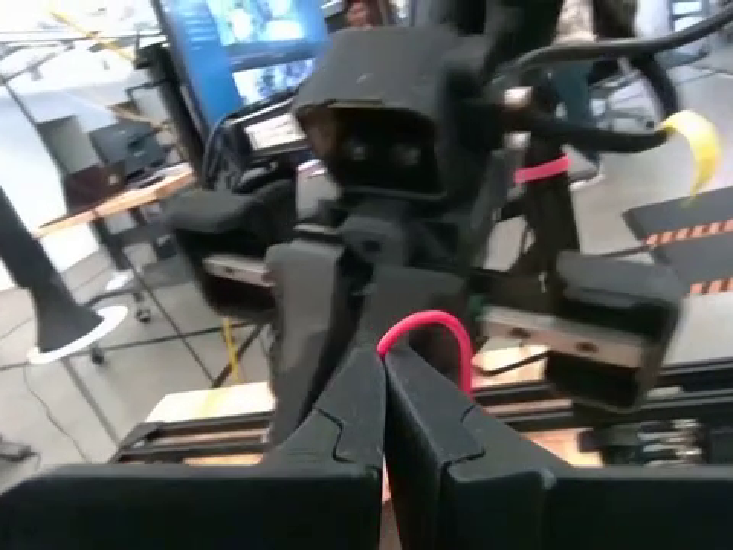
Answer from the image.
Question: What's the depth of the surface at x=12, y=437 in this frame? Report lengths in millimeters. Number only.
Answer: 2774

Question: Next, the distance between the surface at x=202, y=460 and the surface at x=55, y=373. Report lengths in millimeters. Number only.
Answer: 3386

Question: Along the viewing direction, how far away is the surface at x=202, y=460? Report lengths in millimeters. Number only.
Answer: 761

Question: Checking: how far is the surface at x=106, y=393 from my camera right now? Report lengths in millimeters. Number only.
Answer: 2940

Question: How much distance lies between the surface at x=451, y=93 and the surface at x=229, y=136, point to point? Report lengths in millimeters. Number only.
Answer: 320

